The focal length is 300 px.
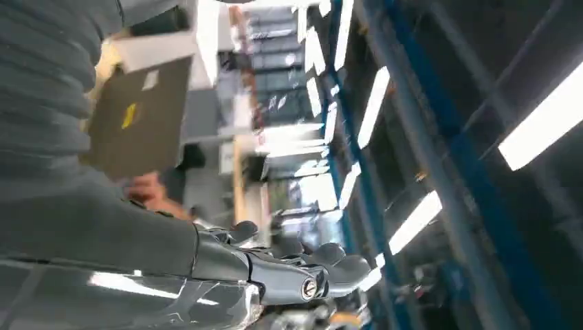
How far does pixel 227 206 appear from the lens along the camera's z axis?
119.28 inches
